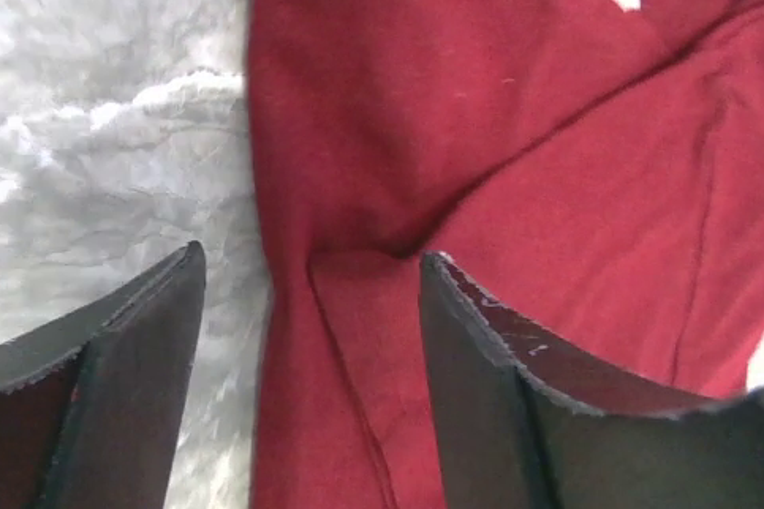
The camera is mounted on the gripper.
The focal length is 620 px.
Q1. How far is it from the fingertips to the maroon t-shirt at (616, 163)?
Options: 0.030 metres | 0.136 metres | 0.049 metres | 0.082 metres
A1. 0.136 metres

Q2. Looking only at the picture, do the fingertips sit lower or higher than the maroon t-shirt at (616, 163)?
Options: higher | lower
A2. lower

